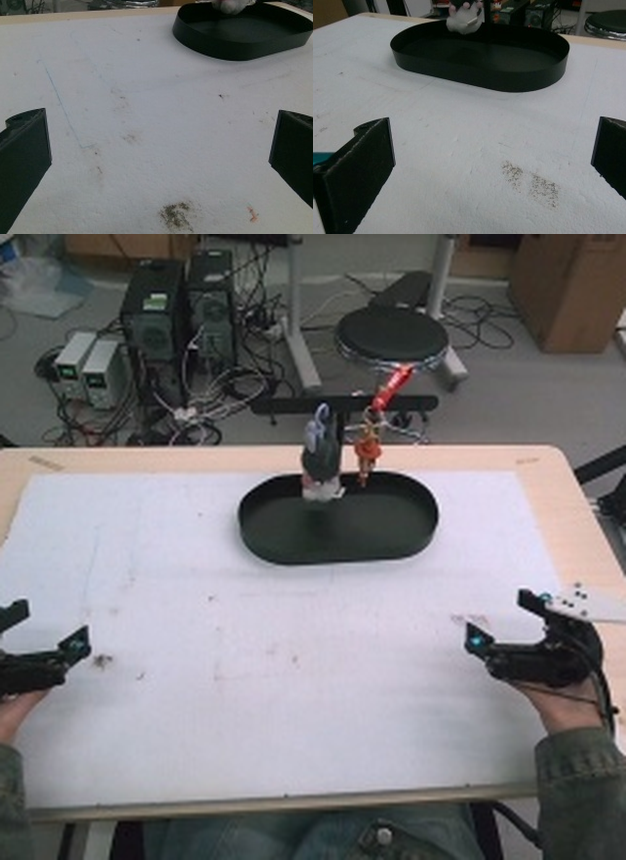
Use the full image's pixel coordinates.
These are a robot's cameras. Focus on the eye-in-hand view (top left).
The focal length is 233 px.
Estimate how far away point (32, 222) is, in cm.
14.1
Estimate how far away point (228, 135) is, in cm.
22.6
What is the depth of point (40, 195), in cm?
15.5
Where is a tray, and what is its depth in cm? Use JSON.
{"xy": [240, 44], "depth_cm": 33.1}
